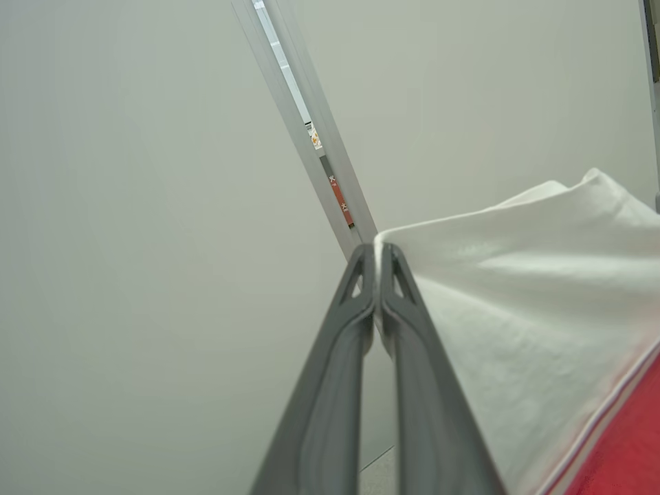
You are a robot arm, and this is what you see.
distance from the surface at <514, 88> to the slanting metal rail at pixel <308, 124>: 47.9 centimetres
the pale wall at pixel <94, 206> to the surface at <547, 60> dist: 94.5 centimetres
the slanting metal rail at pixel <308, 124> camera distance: 59.0 centimetres
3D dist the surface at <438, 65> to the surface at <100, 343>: 77.2 centimetres
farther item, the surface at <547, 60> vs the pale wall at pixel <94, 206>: The surface at <547, 60>
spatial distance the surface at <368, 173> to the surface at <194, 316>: 39.7 centimetres
